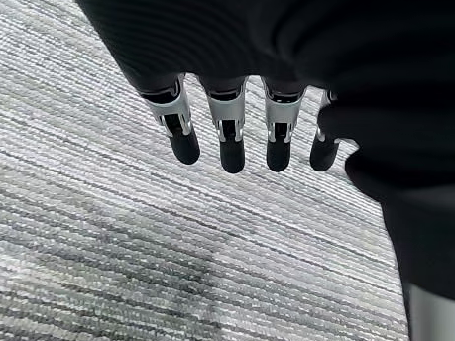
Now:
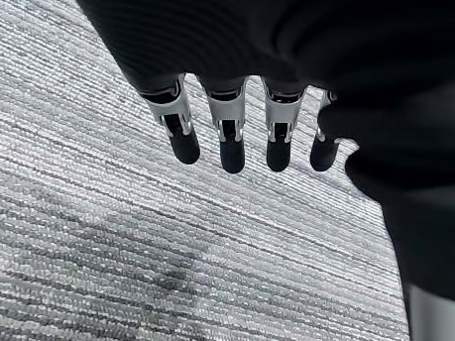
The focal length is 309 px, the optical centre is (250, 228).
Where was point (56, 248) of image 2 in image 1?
[68, 249]
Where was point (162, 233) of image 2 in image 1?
[171, 232]
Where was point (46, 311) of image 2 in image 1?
[64, 315]
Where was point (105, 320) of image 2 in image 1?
[119, 323]
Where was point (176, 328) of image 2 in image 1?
[191, 333]
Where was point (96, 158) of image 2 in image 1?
[109, 158]
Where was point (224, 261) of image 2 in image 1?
[235, 262]
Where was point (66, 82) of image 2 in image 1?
[79, 82]
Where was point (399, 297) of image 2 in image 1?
hidden
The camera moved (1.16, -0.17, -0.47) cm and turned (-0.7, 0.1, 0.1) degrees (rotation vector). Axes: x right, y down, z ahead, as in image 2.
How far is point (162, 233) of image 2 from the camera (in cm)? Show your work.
In image 1: (171, 232)
Lens distortion: small
Without the rotation = (171, 232) rotated by (0.7, -0.1, -0.1) degrees = (170, 228)
Shift in x = 170 - 162 = 8 px, too small to triangulate
Depth ≈ 25.3 cm
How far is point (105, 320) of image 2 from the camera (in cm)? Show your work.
In image 1: (119, 323)
Lens distortion: small
Without the rotation = (119, 323) rotated by (0.7, -0.1, -0.1) degrees = (119, 319)
Shift in x = 119 - 105 = 14 px
Pixels from centre = 119 - 250 = -131 px
Depth = (focal length · move right - pixels from centre · move ahead) / shift = (309 · 1.16 - (-131) · (-0.47)) / 14 = (358.44 - 61.57) / 14 = 296.87 / 14 = 21.2 cm
